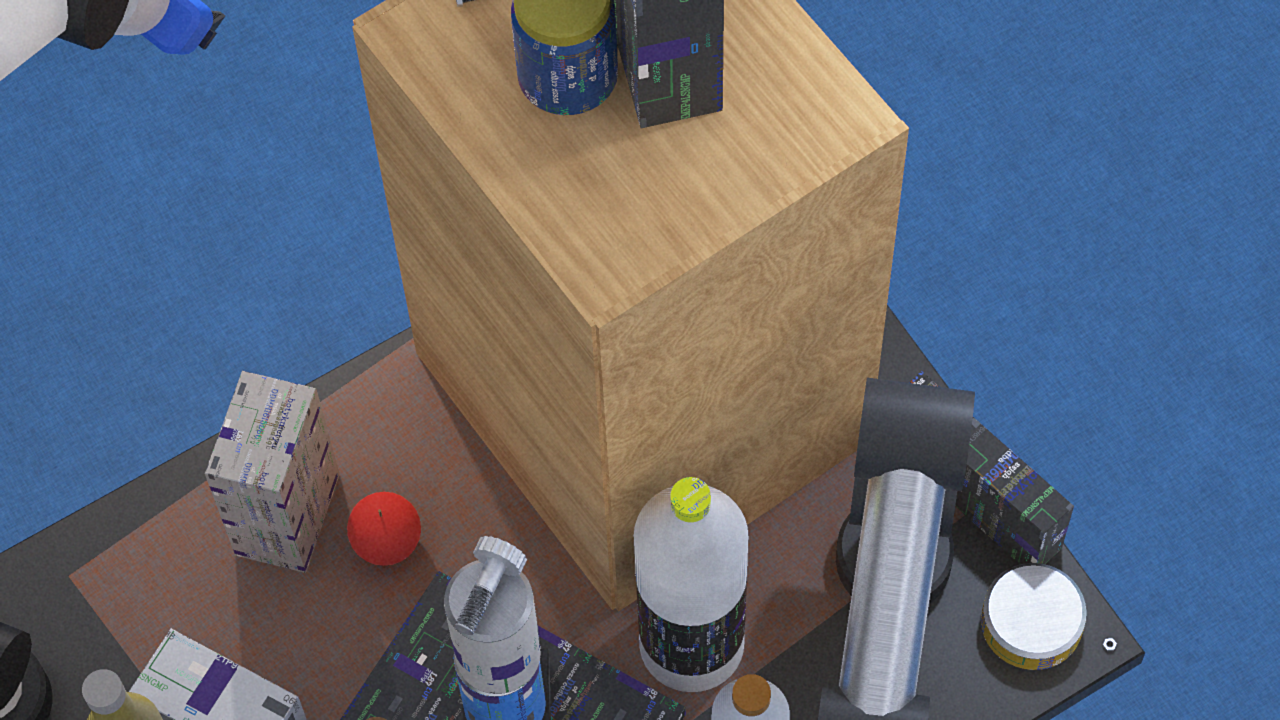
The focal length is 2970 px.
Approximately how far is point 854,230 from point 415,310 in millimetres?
487

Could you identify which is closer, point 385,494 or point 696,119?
point 696,119

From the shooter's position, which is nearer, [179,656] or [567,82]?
[567,82]

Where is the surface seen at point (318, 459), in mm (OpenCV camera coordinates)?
(-267, 83, 2466)

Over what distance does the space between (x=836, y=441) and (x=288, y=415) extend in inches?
18.29

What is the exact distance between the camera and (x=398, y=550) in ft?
8.143

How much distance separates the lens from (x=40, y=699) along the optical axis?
243.8 cm

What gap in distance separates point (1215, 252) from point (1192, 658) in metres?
0.506

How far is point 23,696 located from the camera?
2.438 meters

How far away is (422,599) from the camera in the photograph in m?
2.486

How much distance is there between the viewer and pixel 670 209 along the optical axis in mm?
2057

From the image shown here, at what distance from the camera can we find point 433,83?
2.105 meters

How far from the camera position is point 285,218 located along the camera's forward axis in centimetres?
350.3

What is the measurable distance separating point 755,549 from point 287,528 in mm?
398

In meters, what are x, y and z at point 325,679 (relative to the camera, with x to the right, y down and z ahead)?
(-0.263, 0.267, 2.477)

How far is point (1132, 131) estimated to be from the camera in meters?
3.533

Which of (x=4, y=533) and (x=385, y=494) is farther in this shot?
(x=4, y=533)
